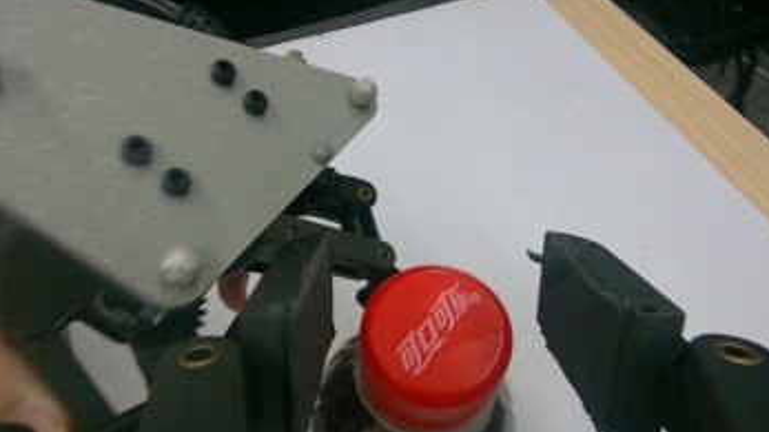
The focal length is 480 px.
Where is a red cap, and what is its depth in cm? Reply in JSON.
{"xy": [435, 346], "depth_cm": 7.9}
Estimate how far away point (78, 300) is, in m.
0.087
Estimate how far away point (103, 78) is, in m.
0.060
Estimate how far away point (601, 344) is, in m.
0.092
